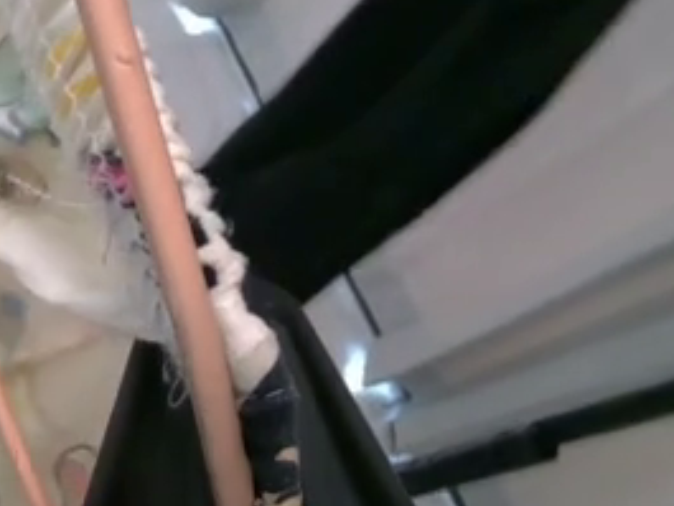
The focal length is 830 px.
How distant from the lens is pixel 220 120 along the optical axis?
161.4cm

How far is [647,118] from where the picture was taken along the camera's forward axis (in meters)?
1.272

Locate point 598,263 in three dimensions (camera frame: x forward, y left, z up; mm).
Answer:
(1319, -371, -19)

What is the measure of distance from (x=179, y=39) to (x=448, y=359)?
0.803 m

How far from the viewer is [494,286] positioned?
4.835ft

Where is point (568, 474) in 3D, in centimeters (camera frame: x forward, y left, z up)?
(142.1, -36.6, -36.2)

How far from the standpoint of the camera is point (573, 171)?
1.353 meters

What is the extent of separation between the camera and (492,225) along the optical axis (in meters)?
1.456

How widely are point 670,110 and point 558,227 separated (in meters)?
0.228

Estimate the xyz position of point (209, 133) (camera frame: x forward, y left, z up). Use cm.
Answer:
(158.5, 24.5, 22.8)

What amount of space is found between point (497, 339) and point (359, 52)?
926 mm

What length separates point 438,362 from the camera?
1535mm

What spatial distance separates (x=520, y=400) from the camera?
1.424 metres

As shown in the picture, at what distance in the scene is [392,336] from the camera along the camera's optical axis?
62.97 inches

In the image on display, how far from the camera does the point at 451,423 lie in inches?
59.34

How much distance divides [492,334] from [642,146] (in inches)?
14.48
